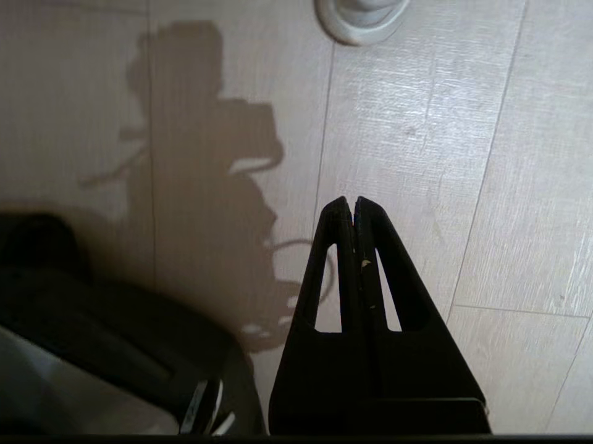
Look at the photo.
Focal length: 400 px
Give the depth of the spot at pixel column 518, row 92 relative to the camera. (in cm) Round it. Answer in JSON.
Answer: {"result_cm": 45}
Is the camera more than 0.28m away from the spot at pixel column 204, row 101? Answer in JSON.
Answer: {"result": true}
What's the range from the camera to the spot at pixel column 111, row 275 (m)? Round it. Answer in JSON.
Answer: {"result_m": 0.54}
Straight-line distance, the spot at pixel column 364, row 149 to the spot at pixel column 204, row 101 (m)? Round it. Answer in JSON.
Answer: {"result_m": 0.20}
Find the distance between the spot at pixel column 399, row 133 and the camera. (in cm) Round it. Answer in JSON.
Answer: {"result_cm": 47}
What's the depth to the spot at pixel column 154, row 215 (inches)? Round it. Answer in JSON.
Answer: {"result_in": 20}
